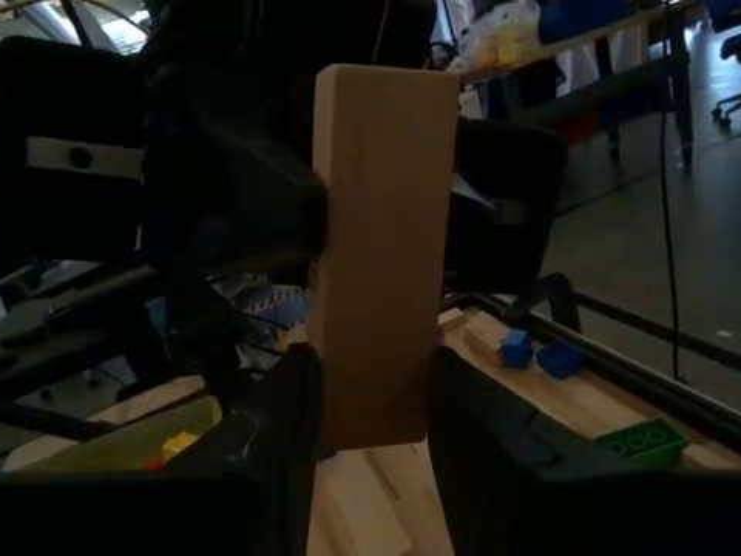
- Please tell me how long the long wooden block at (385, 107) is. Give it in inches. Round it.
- Maybe 3 in.
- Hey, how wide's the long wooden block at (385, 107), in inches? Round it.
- About 1 in.
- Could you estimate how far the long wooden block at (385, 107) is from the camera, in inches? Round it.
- Its depth is about 3 in.
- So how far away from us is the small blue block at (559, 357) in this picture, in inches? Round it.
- Roughly 21 in.
